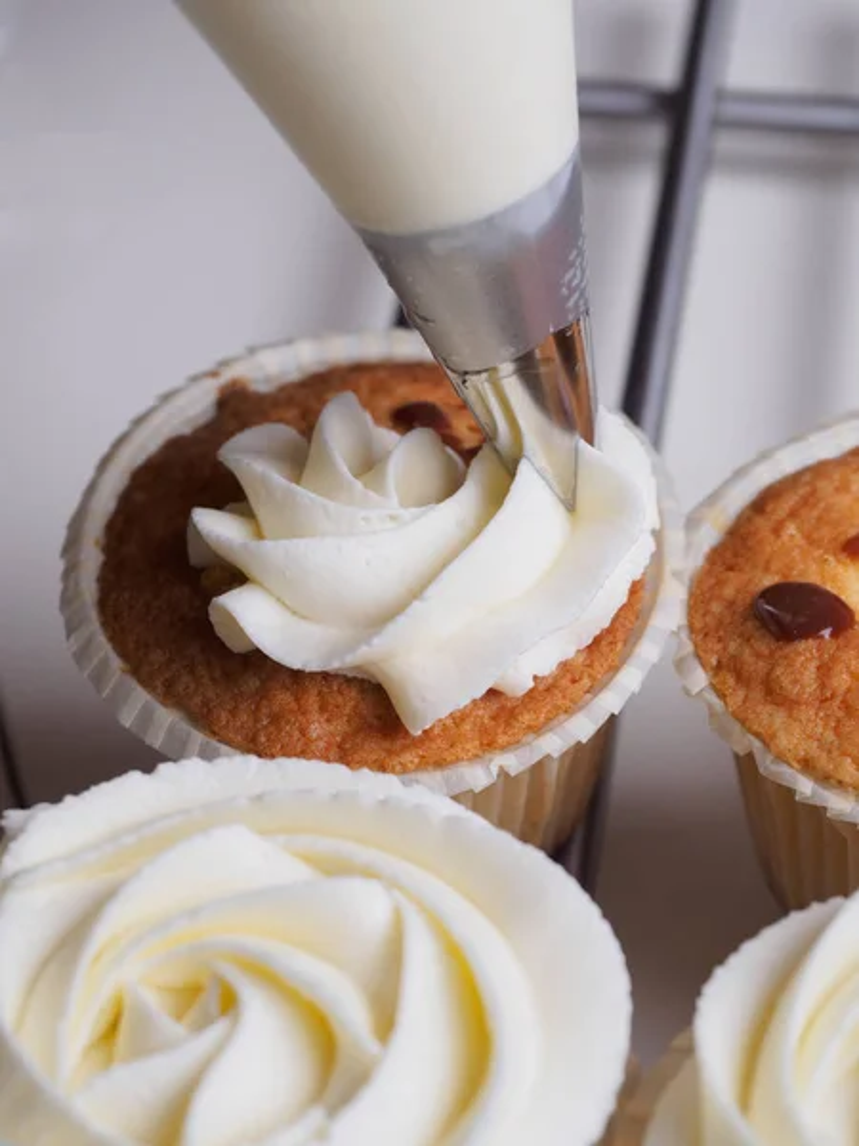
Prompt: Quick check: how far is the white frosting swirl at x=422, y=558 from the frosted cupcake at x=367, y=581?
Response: Roughly 0.7 cm in a straight line.

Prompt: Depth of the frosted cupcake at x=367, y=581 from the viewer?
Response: It's about 27.3 cm away.

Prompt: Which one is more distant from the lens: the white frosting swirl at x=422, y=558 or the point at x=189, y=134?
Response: My answer is the point at x=189, y=134.

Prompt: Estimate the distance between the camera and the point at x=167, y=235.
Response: Close to 37.2 cm.

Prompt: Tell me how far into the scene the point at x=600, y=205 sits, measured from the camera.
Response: Its depth is about 36.9 cm.

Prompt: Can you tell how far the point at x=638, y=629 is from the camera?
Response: Roughly 29.0 cm from the viewpoint.

